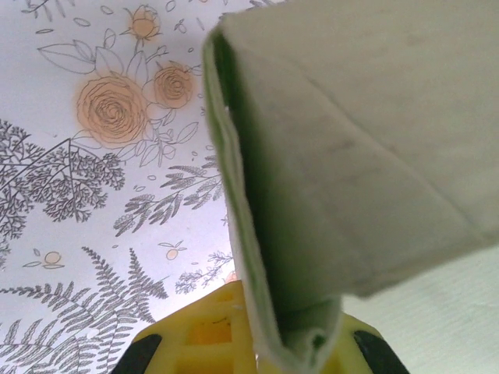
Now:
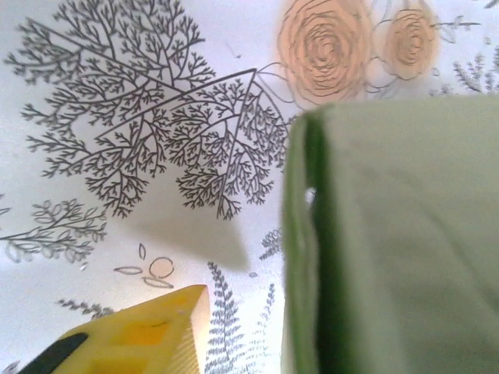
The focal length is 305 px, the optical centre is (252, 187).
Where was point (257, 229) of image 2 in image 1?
[107, 221]
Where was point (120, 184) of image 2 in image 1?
[9, 222]
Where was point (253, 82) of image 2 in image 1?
[70, 145]
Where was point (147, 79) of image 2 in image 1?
[4, 165]
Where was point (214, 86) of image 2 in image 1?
[47, 155]
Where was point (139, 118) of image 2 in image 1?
[7, 186]
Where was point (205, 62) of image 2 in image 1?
[36, 145]
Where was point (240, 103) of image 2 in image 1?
[67, 159]
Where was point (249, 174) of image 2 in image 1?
[89, 193]
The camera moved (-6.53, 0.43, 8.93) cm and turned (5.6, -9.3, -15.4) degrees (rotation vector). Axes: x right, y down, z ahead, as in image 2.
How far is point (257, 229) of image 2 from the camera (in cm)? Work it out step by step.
In image 1: (107, 221)
Lens distortion: small
Corrected for the turn = (107, 221) rotated by (-5.6, 9.3, 15.4) degrees = (155, 217)
Disparity in x = 155 − 257 = -102 px
Pixels from centre = 155 − 252 = -97 px
Depth = (focal length × move right − pixels from centre × move ahead) ÷ disparity = (305 × (-6.53) − (-97) × 8.93) ÷ (-102) = (-1991.65 − (-866.21)) ÷ (-102) = -1125.44 ÷ (-102) = 11.0 cm
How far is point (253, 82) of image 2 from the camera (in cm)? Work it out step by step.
In image 1: (70, 145)
Lens distortion: small
Corrected for the turn = (70, 145) rotated by (-5.6, 9.3, 15.4) degrees = (145, 140)
Disparity in x = 145 − 253 = -108 px
Pixels from centre = 145 − 252 = -107 px
Depth = (focal length × move right − pixels from centre × move ahead) ÷ disparity = (305 × (-6.53) − (-107) × 8.93) ÷ (-108) = (-1991.65 − (-955.51)) ÷ (-108) = -1036.14 ÷ (-108) = 9.6 cm
